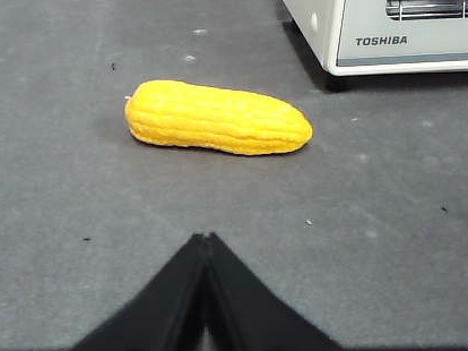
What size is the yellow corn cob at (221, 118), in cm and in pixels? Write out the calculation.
True size ≈ 13.4 cm
Edge pixels: (124, 108), (311, 129)
Size in the image = √((311 − 124)² + (129 − 108)²) = 188 px
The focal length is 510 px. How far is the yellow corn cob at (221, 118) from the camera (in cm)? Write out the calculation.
Distance = focal length × true size ÷ size in the image = 510 × 13.4 ÷ 188 = 36.4 cm
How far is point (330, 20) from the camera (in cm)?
40.3
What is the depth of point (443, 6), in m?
0.397
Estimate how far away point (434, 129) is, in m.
0.391
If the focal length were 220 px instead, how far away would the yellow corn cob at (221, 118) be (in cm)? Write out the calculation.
Distance = focal length × true size ÷ size in the image = 220 × 13.4 ÷ 188 = 15.7 cm
